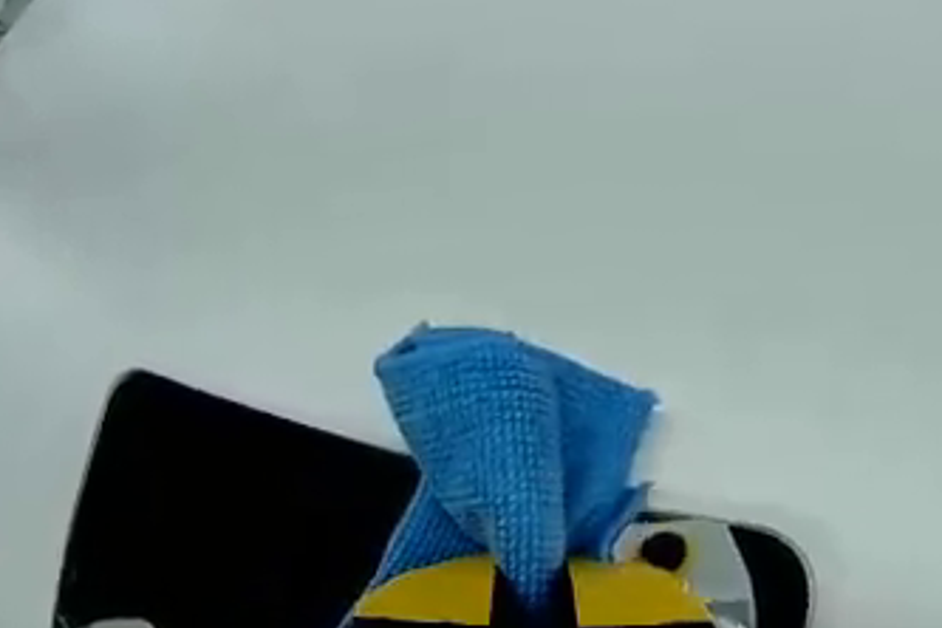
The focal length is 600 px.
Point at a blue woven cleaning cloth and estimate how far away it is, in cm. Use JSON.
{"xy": [519, 439], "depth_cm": 10.3}
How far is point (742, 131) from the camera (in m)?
0.173
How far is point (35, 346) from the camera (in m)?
0.219
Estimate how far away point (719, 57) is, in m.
0.188
